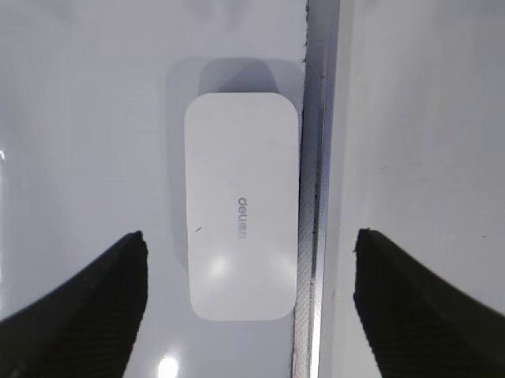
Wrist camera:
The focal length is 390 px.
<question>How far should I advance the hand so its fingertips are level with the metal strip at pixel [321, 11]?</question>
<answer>Moving straight along its axis, the tool tip reaches the level of the metal strip at pixel [321, 11] after 5.5 in.</answer>
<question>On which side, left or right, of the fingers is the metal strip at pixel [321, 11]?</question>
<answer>Aligning the TCP with the metal strip at pixel [321, 11] requires a shift to the right.</answer>
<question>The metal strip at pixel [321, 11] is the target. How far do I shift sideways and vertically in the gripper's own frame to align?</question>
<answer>Aligning the claw with the metal strip at pixel [321, 11] in the gripper frame takes 1.7 in right and 2.6 in up.</answer>
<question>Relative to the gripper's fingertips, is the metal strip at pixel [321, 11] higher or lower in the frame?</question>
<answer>In the frame, the metal strip at pixel [321, 11] appears higher than the gripper's fingertips.</answer>
